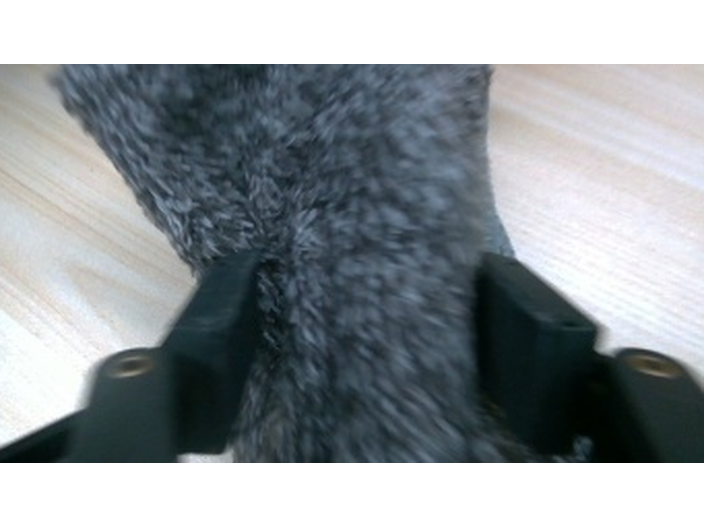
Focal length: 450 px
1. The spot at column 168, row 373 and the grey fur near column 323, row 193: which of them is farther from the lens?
The grey fur near column 323, row 193 is the farther one.
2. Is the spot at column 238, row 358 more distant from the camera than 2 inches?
yes
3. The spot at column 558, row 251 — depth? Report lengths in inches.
I'd say 5.5 inches.
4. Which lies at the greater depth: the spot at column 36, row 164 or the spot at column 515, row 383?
The spot at column 36, row 164 is deeper.
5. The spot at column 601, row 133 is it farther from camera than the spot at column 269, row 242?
yes
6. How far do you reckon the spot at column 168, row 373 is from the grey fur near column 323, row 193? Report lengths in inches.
It comes to 1.8 inches.
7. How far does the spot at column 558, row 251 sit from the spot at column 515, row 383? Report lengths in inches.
Close to 3.0 inches.
